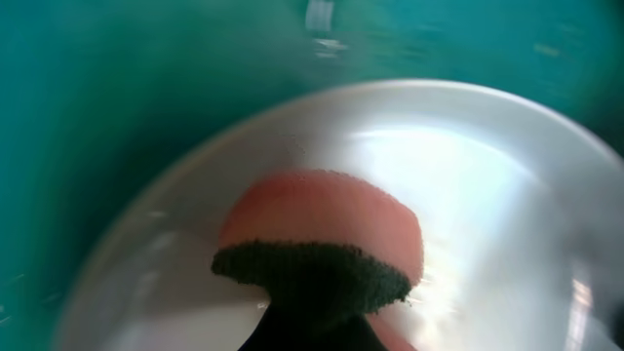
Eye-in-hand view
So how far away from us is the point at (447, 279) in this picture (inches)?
Around 4.5 inches.
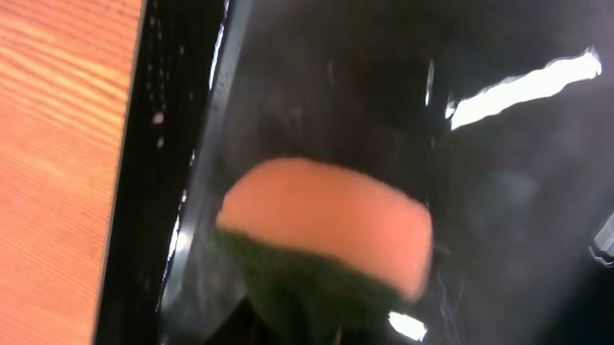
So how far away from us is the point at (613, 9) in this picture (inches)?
Around 4.1 inches.
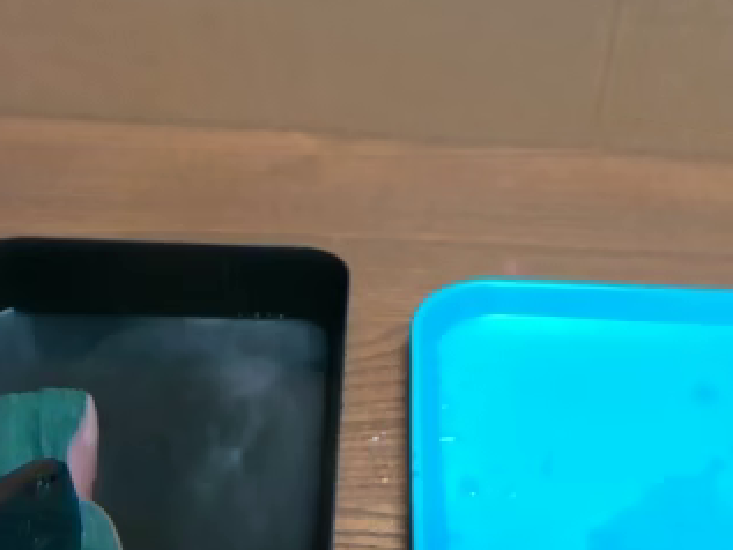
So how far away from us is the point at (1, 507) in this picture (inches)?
Around 3.3 inches.
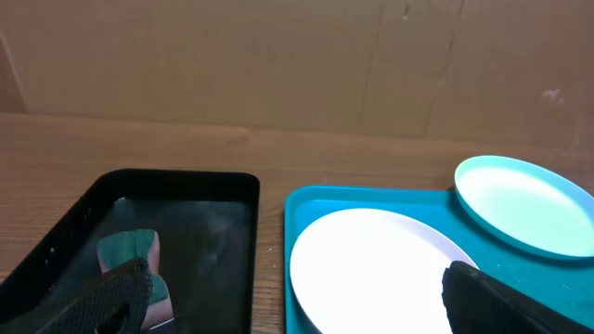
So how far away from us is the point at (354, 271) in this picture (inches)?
Around 11.9 inches.
